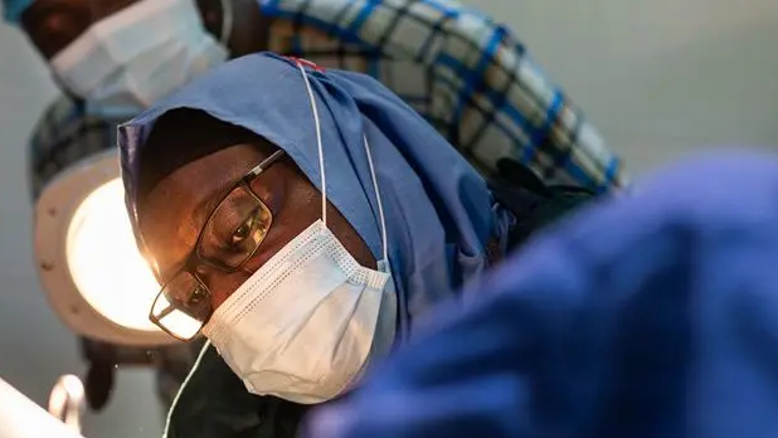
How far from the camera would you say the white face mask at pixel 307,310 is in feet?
4.1 ft

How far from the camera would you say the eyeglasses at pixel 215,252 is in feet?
4.2 ft

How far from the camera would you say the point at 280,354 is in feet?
4.1 ft

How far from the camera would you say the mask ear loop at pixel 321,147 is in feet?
4.2 ft

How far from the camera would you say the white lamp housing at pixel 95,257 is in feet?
4.6 ft

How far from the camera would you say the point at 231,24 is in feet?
4.8 ft

